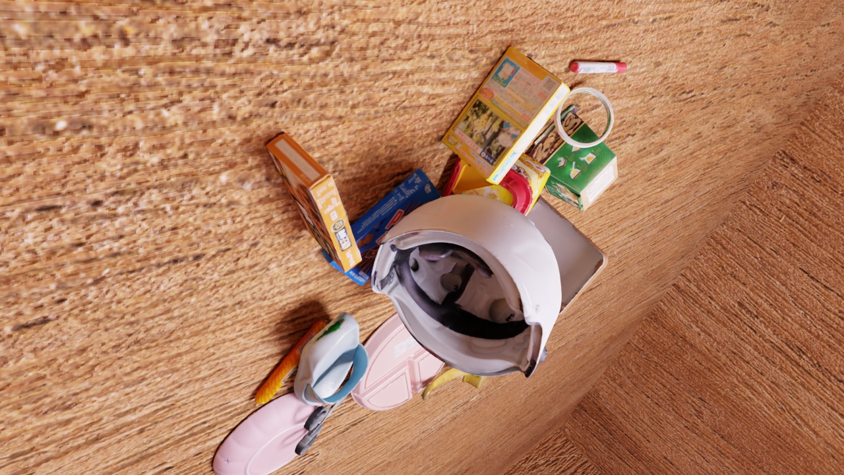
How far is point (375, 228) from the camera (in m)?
0.74
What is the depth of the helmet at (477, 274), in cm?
73.0
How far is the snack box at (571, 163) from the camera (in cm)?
93.9
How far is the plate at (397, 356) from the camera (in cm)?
105.4
